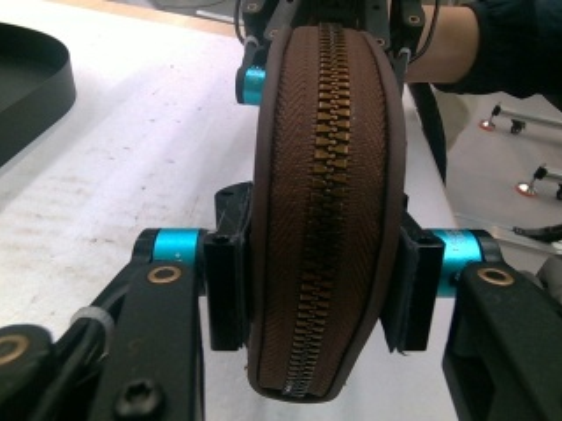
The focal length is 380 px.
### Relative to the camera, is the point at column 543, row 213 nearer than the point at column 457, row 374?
no

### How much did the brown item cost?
Can't tell from the photo.

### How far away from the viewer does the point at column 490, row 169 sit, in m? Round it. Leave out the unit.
1.65

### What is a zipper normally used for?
It is used to open and close things like bags, cases and clothing.

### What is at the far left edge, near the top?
Part of a black tray or container.

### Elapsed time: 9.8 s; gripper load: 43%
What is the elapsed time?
The elapsed time is 9.8 s.

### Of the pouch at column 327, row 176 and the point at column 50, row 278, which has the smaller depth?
pouch at column 327, row 176

